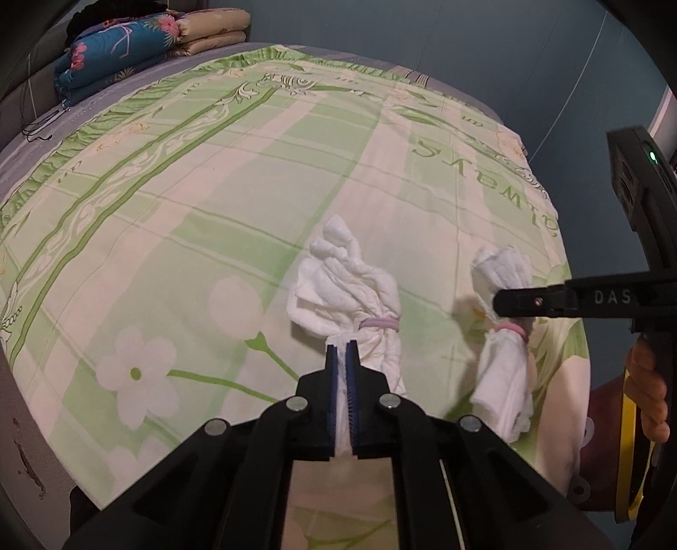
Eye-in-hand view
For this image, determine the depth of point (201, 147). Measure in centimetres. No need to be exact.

Point (201, 147) sits about 29 centimetres away.

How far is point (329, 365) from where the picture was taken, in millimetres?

It's roughly 103 millimetres from the lens.

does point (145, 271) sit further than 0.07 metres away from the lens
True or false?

true

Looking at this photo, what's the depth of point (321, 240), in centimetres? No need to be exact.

I'd estimate 17 centimetres.

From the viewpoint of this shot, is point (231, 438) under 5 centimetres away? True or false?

false

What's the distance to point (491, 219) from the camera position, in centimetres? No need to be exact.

Somewhere near 31 centimetres.

